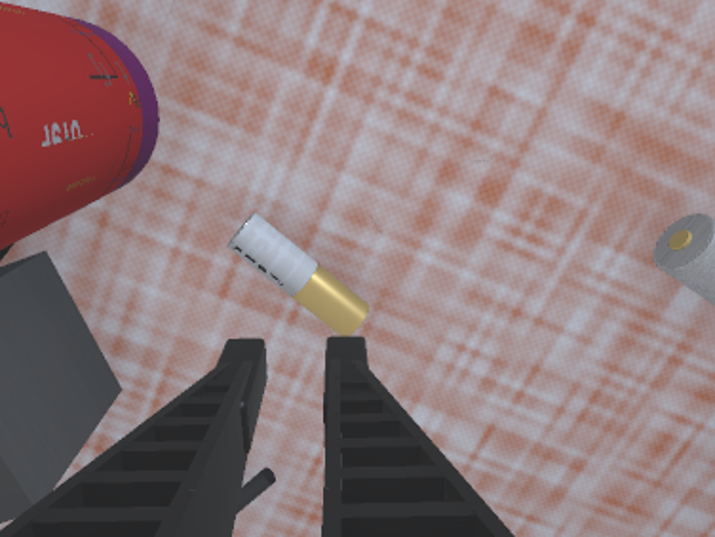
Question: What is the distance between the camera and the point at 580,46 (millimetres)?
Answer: About 160 mm.

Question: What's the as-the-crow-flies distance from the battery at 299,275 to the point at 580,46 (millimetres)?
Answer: About 111 mm.

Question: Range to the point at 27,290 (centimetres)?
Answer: About 16.2 cm.

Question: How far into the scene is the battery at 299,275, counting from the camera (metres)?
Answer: About 0.168 m.

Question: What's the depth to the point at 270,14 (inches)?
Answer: About 6.0 in.

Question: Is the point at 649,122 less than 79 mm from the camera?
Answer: No.

